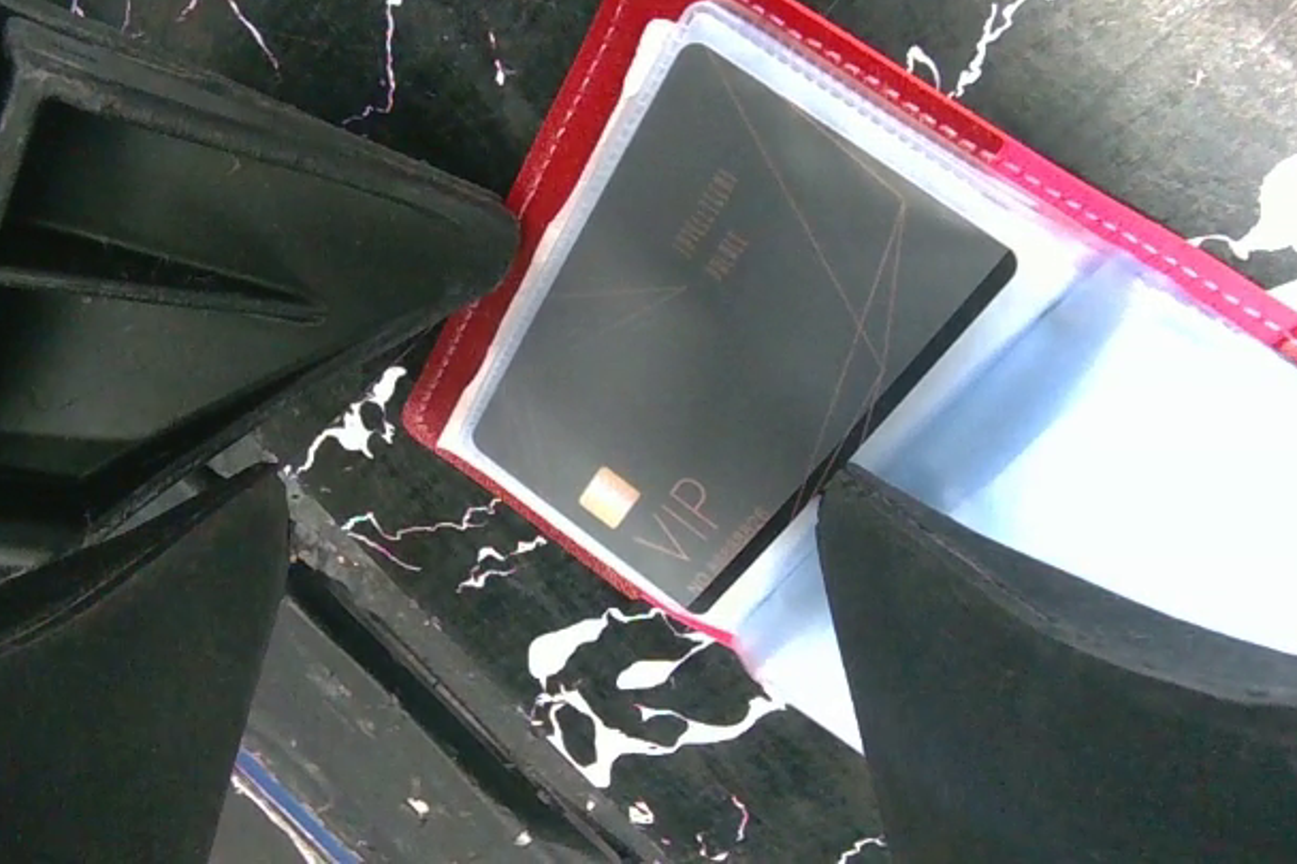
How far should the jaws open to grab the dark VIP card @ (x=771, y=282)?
Probably around 5.3 centimetres.

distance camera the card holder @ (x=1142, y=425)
I'd estimate 13.1 centimetres.

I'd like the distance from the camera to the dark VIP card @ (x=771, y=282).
Around 13.7 centimetres.

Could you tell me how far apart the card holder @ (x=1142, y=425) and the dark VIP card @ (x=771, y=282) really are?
I'd say 5.6 centimetres.

